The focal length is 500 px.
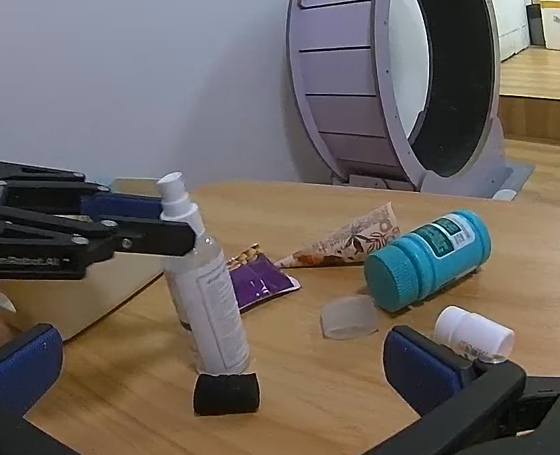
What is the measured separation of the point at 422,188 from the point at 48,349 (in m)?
1.211

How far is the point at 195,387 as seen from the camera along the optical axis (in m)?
0.310

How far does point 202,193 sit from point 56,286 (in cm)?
28.8

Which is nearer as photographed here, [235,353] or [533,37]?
[235,353]

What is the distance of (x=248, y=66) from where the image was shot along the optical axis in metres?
1.274

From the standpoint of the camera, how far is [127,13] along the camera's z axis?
100.6cm

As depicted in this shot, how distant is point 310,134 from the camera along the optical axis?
130.3cm

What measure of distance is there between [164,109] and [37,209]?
0.909 meters

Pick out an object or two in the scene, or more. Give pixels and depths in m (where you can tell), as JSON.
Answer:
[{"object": "black roll", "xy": [227, 393], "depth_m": 0.284}, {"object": "patterned cone packet", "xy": [343, 244], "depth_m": 0.398}, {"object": "teal bottle", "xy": [430, 258], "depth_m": 0.327}, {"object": "small white bottle", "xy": [474, 331], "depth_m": 0.271}, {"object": "purple sachet", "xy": [262, 284], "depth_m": 0.389}, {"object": "clear cap", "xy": [350, 318]}]

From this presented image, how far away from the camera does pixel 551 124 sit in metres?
1.813

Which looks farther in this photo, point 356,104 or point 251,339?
point 356,104

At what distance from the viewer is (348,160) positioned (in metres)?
1.323

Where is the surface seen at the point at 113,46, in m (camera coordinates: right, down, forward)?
(-0.359, -0.397, 1.002)

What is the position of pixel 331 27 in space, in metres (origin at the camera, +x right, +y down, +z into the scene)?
(0.130, -0.471, 1.121)

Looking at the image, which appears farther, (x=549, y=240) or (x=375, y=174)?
(x=375, y=174)

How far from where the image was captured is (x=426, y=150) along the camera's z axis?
1.559m

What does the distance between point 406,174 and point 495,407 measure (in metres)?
1.178

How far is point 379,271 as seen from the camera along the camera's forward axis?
1.092 ft
